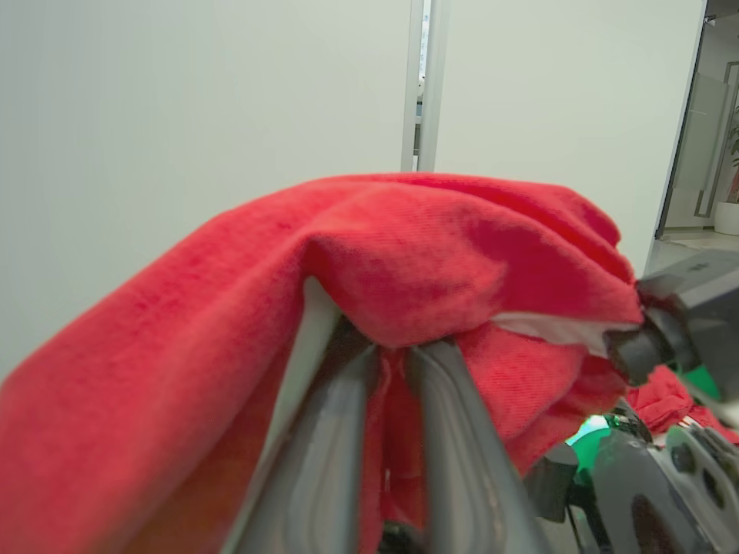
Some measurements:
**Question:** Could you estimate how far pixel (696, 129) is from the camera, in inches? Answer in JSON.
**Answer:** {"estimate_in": 135}

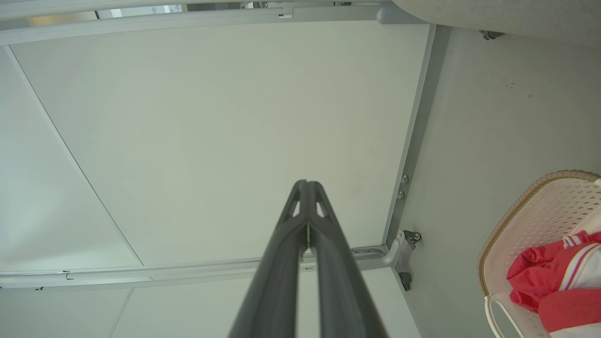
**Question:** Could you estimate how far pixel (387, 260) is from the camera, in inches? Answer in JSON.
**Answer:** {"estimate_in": 39}

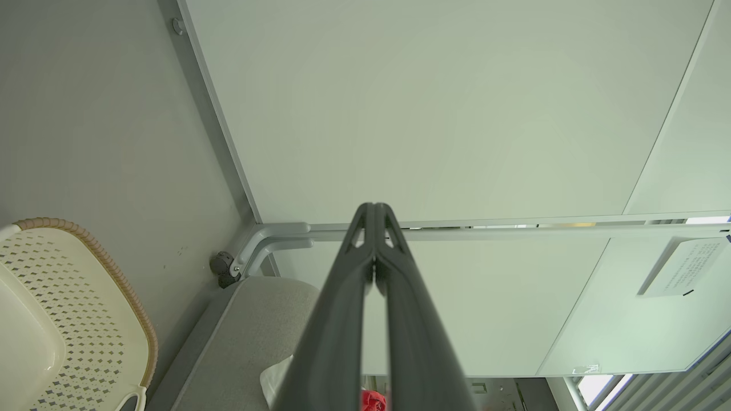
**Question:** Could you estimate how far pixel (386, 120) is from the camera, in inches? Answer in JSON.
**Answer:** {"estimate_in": 28}

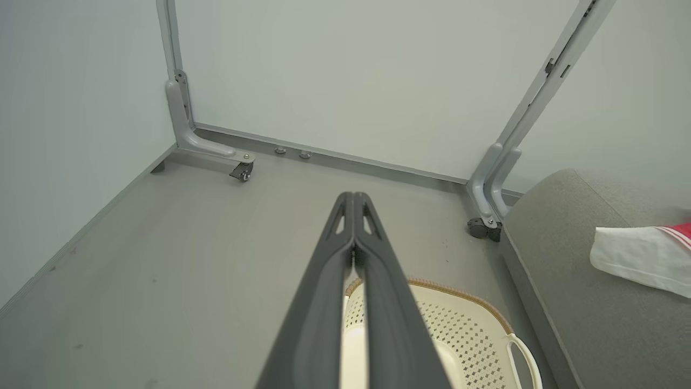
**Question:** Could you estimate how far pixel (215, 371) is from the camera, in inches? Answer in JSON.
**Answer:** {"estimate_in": 17}

